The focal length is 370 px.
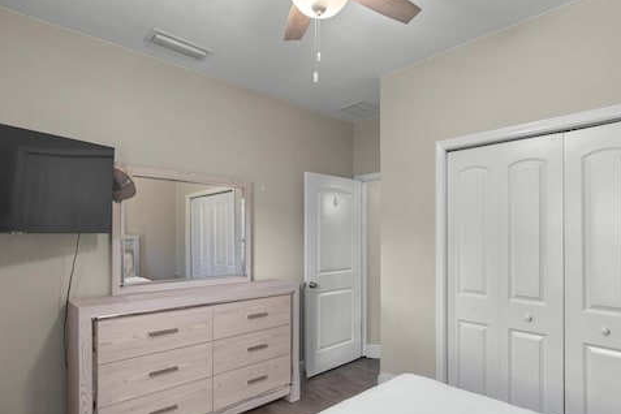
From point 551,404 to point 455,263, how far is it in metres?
1.03

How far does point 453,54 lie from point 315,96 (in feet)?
4.36

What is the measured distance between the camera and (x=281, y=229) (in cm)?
357

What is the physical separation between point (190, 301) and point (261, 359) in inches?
29.3

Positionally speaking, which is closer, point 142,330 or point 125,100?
point 142,330

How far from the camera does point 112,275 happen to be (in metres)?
2.59

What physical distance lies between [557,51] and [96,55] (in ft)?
9.62

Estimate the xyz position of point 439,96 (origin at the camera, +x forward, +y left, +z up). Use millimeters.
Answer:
(2693, -973, 816)

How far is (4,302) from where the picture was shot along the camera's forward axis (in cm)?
226

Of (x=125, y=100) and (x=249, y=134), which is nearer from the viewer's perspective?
(x=125, y=100)

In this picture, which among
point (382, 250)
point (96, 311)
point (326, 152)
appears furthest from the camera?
point (326, 152)

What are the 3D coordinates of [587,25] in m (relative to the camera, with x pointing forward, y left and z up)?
(1.98, -1.58, 1.03)

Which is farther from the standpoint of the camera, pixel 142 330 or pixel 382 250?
pixel 382 250

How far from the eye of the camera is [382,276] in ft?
9.90

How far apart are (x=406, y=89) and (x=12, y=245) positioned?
2.80m

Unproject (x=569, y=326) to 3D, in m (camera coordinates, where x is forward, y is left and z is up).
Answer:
(1.94, -1.52, -0.70)

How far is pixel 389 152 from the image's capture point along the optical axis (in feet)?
9.95

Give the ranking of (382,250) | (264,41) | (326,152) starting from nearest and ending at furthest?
(264,41)
(382,250)
(326,152)

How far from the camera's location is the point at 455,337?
248cm

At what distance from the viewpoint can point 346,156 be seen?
4168mm

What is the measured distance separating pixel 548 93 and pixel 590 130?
339 millimetres

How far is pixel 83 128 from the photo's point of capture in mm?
2598

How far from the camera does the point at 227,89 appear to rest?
10.7ft
